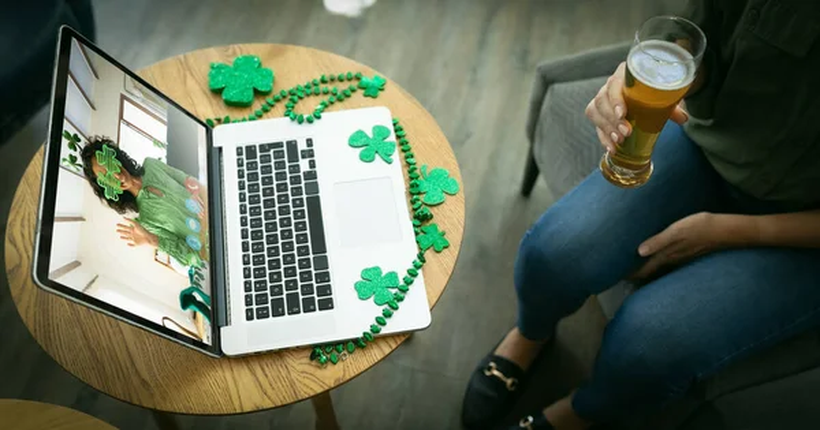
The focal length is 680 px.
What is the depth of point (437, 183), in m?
1.174
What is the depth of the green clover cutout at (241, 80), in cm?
127.2
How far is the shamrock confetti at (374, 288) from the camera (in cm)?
105.8
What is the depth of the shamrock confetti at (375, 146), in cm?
120.1
